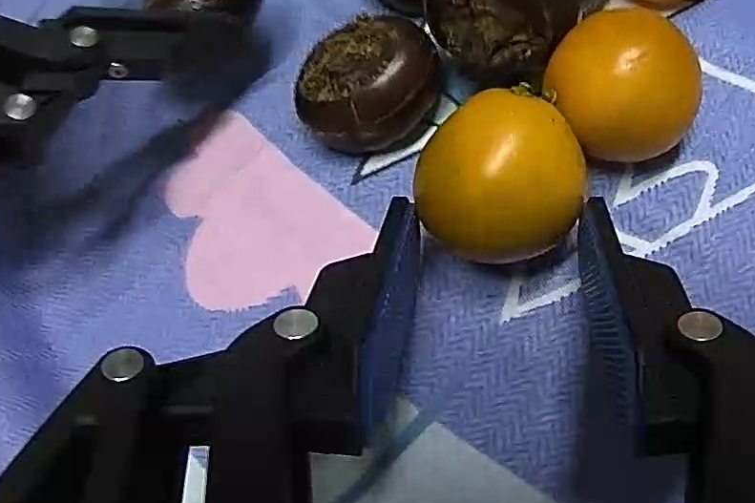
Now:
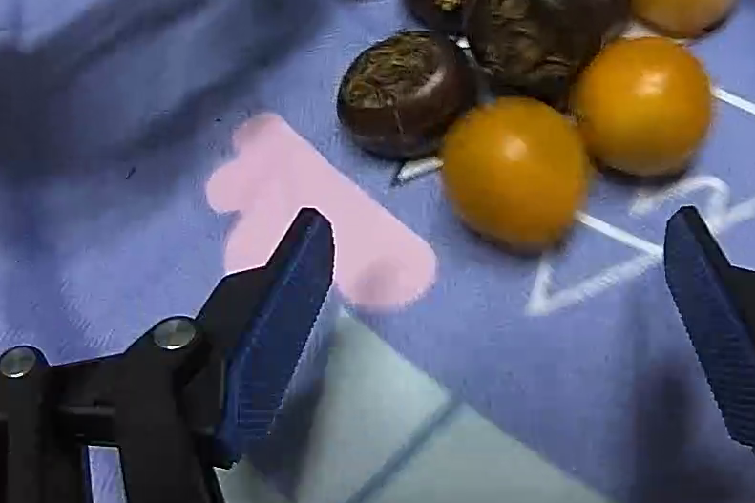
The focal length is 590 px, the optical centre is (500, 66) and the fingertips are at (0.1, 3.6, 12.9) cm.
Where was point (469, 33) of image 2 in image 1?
[429, 15]
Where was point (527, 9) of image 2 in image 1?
out of view
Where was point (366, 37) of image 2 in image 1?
[327, 25]
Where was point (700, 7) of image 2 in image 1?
out of view
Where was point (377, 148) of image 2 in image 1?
[338, 144]
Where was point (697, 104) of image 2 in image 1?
[683, 81]
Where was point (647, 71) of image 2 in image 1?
[624, 46]
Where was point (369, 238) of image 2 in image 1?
[331, 240]
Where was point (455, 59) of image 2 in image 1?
[417, 43]
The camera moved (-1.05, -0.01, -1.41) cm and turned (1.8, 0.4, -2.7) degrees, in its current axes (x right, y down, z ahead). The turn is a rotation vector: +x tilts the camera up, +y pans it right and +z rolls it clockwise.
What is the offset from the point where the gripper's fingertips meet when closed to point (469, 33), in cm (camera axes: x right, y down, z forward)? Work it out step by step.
Same point in image 1: (429, 15)
Lens distortion: small
Corrected for the turn = (429, 15) rotated by (-1.8, -0.4, 2.7) degrees = (427, 30)
Disparity in x = 427 - 469 = -42 px
Pixels from centre = 427 - 500 = -73 px
Depth = (focal length × move right - pixels from centre × move ahead) / disparity = (590 × (-1.05) - (-73) × (-1.41)) / (-42) = (-619.5 - 102.93) / (-42) = -722.43 / (-42) = 17.2 cm
Right of the camera = (x - centre x) × depth / focal length = (469 - 500) × 17.2 / 590 = -0.9 cm
Down from the camera = (y - centre y) × depth / focal length = (33 - 66) × 17.2 / 590 = -1.0 cm
Offset = (right, down, depth) - fingertips = (-0.9, -1.0, 17.2) - (0.1, 3.6, 12.9) = (-1.0, -4.6, 4.3) cm
Would closing now pinch that exact spot? no
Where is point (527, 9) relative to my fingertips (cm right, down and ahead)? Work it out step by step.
Same point in image 1: out of view, so can't triangulate
Depth ≈ 15.8 cm
Right of the camera = (x - centre x) × depth / focal length = (527 - 500) × 15.8 / 590 = 0.7 cm
Down from the camera = (y - centre y) × depth / focal length = (9 - 66) × 15.8 / 590 = -1.5 cm
Offset = (right, down, depth) - fingertips = (0.7, -1.5, 15.8) - (0.1, 3.6, 12.9) = (0.6, -5.1, 2.9) cm
Would closing now pinch that exact spot? no
